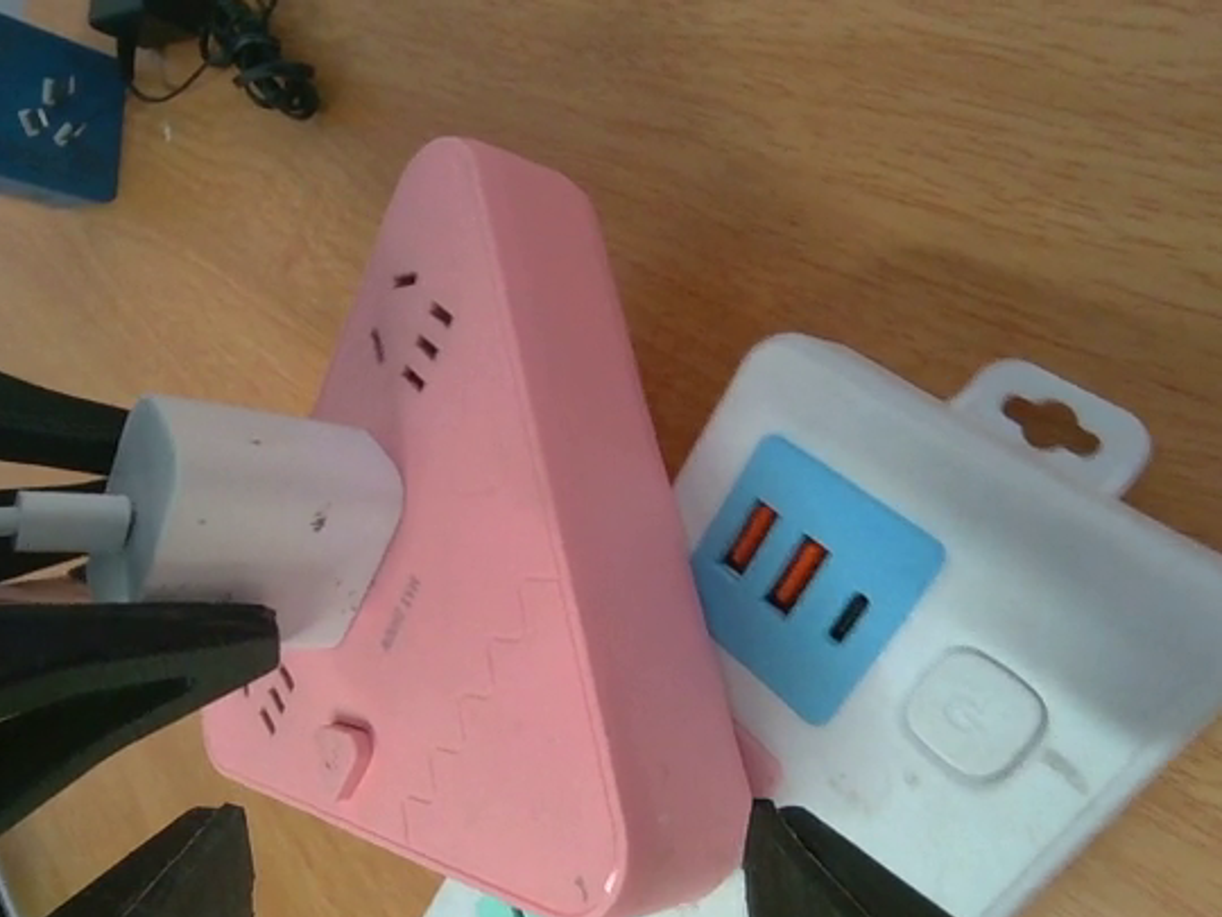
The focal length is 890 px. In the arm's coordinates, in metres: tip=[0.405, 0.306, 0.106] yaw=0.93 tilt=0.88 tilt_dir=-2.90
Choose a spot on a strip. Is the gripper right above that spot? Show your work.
Strip: at (951, 657)
Where the gripper would land: (692, 793)
Error right in the picture ≈ 0.028 m
Error up in the picture ≈ 0.019 m
Picture right, in the arm's axes = (cos(yaw), sin(yaw)) = (cos(0.93), sin(0.93)) = (0.598, 0.802)
Picture up, in the arm's axes = (-sin(yaw), cos(yaw)) = (-0.802, 0.598)
Move = error right × picture right + error up × picture up = 0.028 × (0.598, 0.802) + 0.019 × (-0.802, 0.598) = (0.002, 0.034) m
Target = tip + move = (0.405, 0.306) + (0.002, 0.034) = (0.407, 0.340) m
Length of the move = √(0.002² + 0.034²) = 0.034 m
Lined up (within 0.02 m)? 0.034 ≥ 0.02, so no
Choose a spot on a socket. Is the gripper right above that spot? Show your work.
Socket: at (521, 569)
Where the gripper would land: (692, 793)
Error right in the picture ≈ -0.024 m
Error up in the picture ≈ 0.031 m
Picture right, in the arm's axes = (cos(yaw), sin(yaw)) = (cos(0.93), sin(0.93)) = (0.598, 0.802)
Picture up, in the arm's axes = (-sin(yaw), cos(yaw)) = (-0.802, 0.598)
Move = error right × picture right + error up × picture up = -0.024 × (0.598, 0.802) + 0.031 × (-0.802, 0.598) = (-0.039, -0.001) m
Target = tip + move = (0.405, 0.306) + (-0.039, -0.001) = (0.366, 0.305) m
Length of the move = √((-0.039)² + (-0.001)²) = 0.039 m
Lined up (within 0.02 m)? 0.039 ≥ 0.02, so no
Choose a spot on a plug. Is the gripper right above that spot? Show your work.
Plug: at (252, 510)
Where the gripper would land: (692, 793)
Error right in the picture ≈ -0.059 m
Error up in the picture ≈ 0.041 m
Picture right, in the arm's axes = (cos(yaw), sin(yaw)) = (cos(0.93), sin(0.93)) = (0.598, 0.802)
Picture up, in the arm's axes = (-sin(yaw), cos(yaw)) = (-0.802, 0.598)
Move = error right × picture right + error up × picture up = -0.059 × (0.598, 0.802) + 0.041 × (-0.802, 0.598) = (-0.068, -0.023) m
Target = tip + move = (0.405, 0.306) + (-0.068, -0.023) = (0.337, 0.283) m
Length of the move = √((-0.068)² + (-0.023)²) = 0.072 m
Lined up (within 0.02 m)? 0.072 ≥ 0.02, so no
